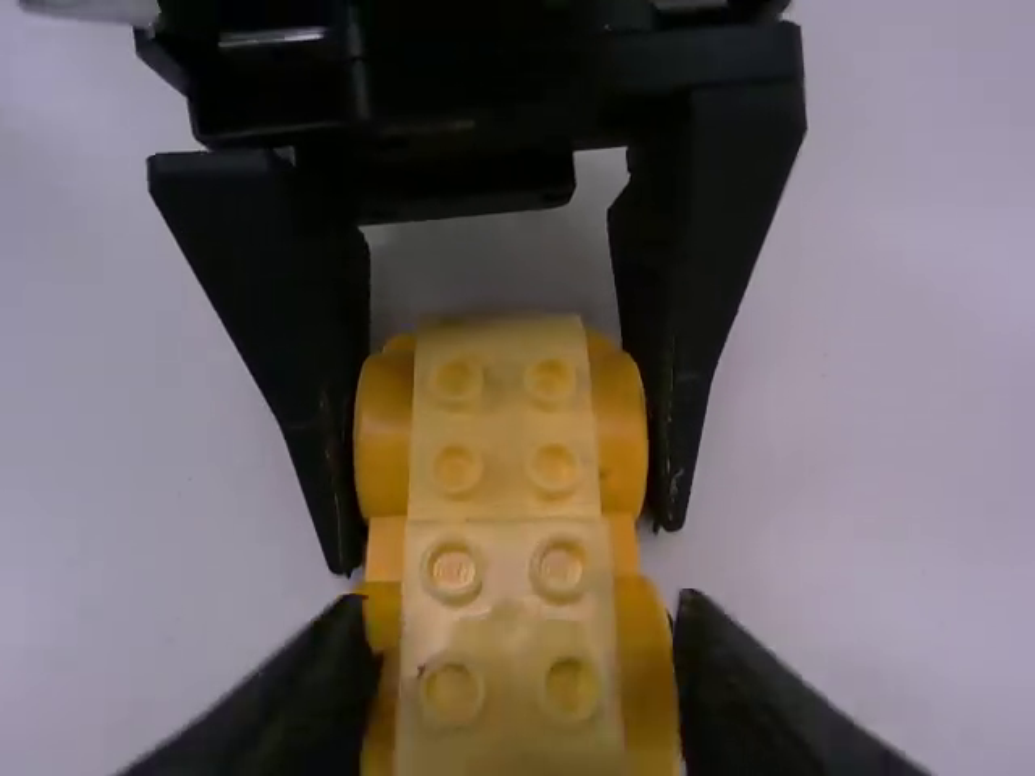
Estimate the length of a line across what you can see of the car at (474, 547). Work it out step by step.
Real size ≈ 4.9 cm
Edges: (367, 549), (637, 545)
Size in the image = √((637 − 367)² + (549 − 545)²) = 270 px
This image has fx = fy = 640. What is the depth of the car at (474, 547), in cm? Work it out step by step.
Distance = focal length × real size / size in the image = 640 × 4.9 / 270 = 11.6 cm
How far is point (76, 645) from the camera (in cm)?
12.7
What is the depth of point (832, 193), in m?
0.19
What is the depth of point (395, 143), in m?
0.10
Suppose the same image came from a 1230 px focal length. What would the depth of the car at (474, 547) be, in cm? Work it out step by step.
Distance = focal length × real size / size in the image = 1230 × 4.9 / 270 = 22.3 cm
